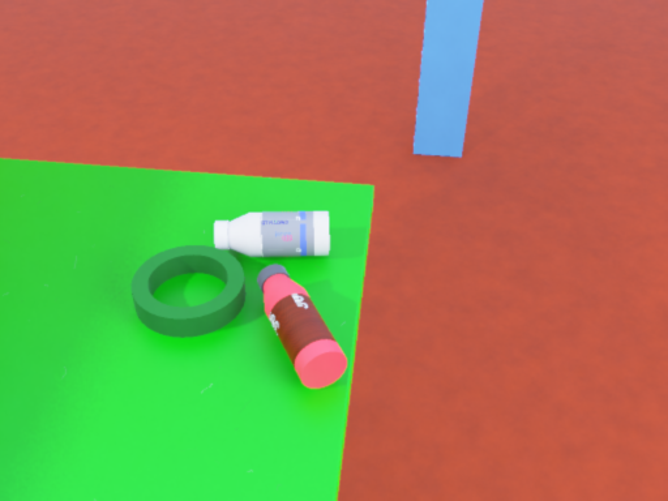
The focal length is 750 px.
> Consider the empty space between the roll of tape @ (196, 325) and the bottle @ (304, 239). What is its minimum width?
approximately 5 mm
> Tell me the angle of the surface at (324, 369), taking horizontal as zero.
approximately 90 degrees
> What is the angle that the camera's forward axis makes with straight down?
approximately 51 degrees
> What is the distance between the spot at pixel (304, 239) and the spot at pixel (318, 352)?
approximately 166 mm
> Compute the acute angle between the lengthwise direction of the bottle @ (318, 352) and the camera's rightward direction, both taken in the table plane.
approximately 66 degrees
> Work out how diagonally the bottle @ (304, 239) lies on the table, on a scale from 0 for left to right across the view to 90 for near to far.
approximately 3 degrees
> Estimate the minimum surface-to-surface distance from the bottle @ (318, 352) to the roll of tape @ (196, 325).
approximately 12 mm
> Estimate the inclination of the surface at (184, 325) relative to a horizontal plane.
approximately 89 degrees
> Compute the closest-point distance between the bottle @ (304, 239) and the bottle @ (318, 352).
approximately 37 mm
